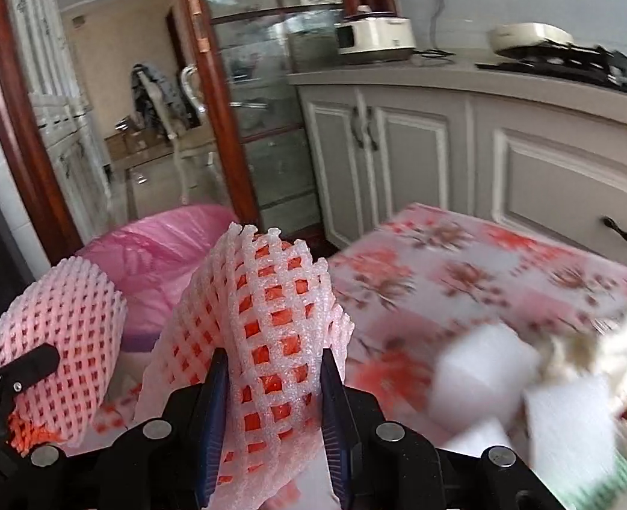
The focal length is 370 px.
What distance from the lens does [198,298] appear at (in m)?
0.15

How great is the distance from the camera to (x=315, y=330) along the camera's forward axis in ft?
0.41

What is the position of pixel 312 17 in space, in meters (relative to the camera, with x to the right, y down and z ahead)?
(0.024, -0.993, 1.331)

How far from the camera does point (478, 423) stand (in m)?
0.20

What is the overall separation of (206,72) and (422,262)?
1.11 metres

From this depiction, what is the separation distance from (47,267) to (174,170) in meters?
2.76

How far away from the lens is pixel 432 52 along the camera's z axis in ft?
3.88

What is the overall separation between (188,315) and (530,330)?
1.034 ft

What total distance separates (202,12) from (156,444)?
1404 mm

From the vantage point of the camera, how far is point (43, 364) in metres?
0.16

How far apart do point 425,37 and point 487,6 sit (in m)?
0.35

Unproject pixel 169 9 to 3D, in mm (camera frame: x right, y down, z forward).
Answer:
(-2011, -3709, 4365)

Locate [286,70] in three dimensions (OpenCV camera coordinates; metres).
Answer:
(-0.092, -0.752, 1.379)

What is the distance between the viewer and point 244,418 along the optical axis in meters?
0.11

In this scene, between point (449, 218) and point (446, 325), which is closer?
point (446, 325)

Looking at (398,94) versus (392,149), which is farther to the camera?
(392,149)

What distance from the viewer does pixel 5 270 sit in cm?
84.7

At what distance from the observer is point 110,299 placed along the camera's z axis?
0.733 ft

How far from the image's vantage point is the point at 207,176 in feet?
10.18

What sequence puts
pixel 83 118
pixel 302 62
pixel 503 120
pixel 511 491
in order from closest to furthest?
pixel 511 491, pixel 503 120, pixel 302 62, pixel 83 118

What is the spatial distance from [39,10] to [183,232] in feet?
8.00

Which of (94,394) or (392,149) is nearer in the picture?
(94,394)

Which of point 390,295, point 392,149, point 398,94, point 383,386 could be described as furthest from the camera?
point 392,149
